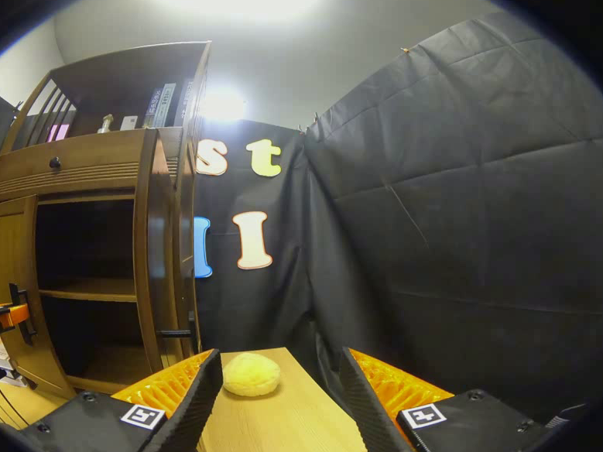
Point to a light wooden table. (265, 436)
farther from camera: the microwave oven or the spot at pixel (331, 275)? no microwave oven in this image
